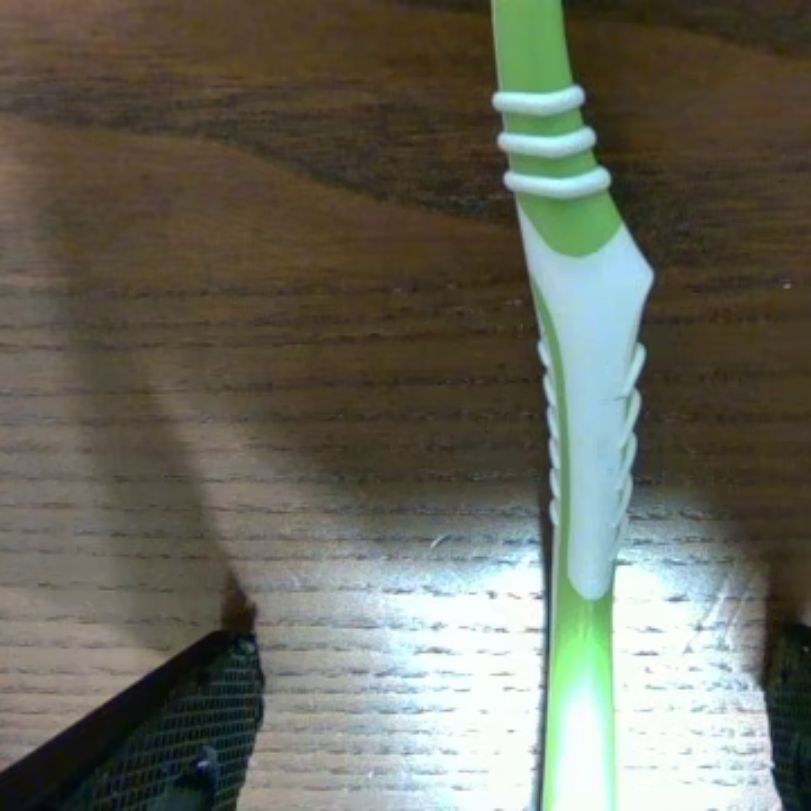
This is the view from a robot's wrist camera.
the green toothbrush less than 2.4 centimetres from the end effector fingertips no
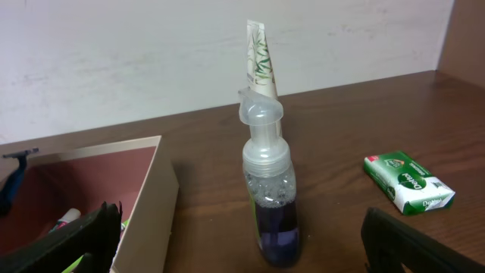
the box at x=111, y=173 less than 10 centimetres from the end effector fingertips no
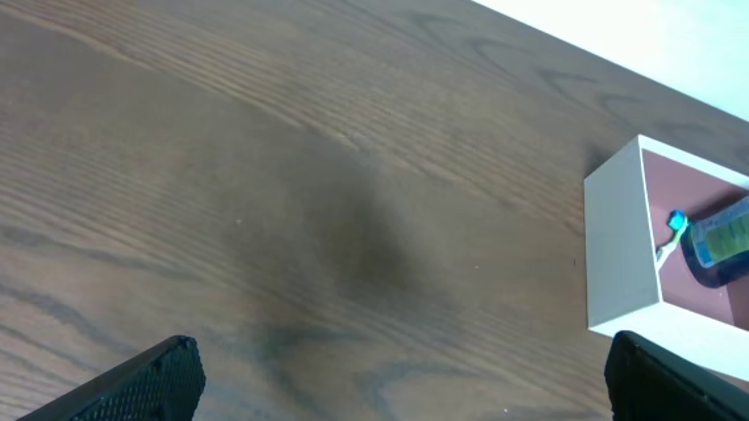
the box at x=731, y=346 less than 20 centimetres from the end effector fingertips no
